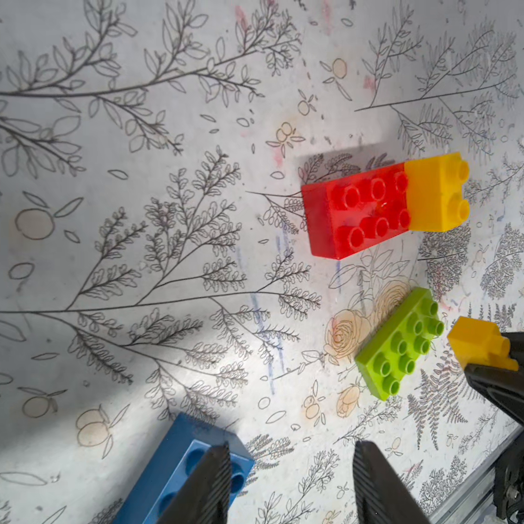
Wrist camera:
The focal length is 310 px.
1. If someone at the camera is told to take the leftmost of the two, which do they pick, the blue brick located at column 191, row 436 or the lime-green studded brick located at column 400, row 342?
the blue brick
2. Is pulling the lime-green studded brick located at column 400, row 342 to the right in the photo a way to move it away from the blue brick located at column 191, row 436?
yes
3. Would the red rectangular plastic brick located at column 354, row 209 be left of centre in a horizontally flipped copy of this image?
yes
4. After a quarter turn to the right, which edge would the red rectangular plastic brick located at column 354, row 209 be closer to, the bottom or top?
bottom
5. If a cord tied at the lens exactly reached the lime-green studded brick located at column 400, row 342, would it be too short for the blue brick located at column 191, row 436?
no
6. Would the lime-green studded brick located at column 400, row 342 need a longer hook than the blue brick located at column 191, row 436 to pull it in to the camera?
yes
